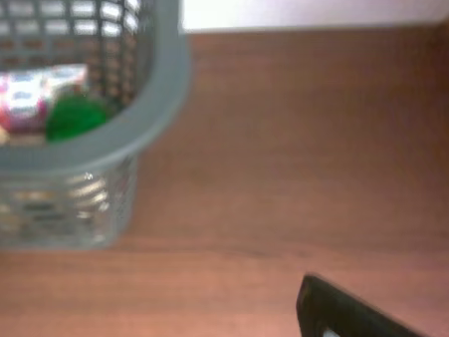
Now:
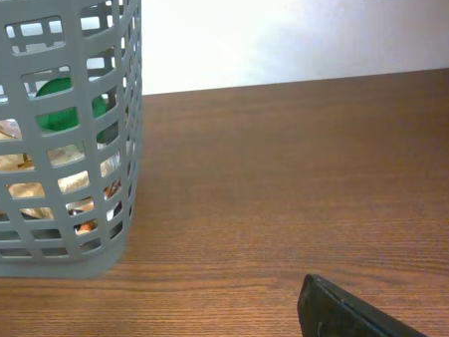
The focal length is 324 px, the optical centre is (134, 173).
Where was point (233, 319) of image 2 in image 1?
[197, 280]
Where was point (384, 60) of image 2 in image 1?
[365, 11]
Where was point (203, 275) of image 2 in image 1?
[179, 246]
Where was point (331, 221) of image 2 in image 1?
[274, 202]
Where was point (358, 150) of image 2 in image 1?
[312, 127]
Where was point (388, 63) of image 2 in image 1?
[367, 14]
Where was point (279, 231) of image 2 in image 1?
[236, 210]
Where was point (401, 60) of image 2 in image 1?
[380, 12]
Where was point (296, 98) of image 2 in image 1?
[274, 53]
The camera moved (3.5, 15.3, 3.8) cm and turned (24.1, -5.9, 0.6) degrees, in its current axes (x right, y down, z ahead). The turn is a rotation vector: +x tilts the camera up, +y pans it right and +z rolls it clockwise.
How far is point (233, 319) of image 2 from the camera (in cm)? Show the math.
Same point in image 1: (197, 280)
Lens distortion: small
Without the rotation = (197, 280) rotated by (-24.1, 5.9, -0.6) degrees = (259, 475)
Shift in y = 475 - 319 = 156 px
Pixels from centre = 475 - 173 = 302 px
Depth = (focal length × move down - pixels from centre × move ahead) / shift = (324 × 15.3 - 302 × 3.8) / 156 = (4957.2 - 1147.6) / 156 = 3809.6 / 156 = 24.4 cm
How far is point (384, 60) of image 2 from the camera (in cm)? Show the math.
Same point in image 1: (365, 11)
Lens distortion: small
Without the rotation = (365, 11) rotated by (-24.1, 5.9, -0.6) degrees = (388, 151)
Shift in y = 151 - 60 = 91 px
Pixels from centre = 151 - 173 = -22 px
Depth = (focal length × move down - pixels from centre × move ahead) / shift = (324 × 15.3 - (-22) × 3.8) / 91 = (4957.2 - (-83.6)) / 91 = 5040.8 / 91 = 55.4 cm
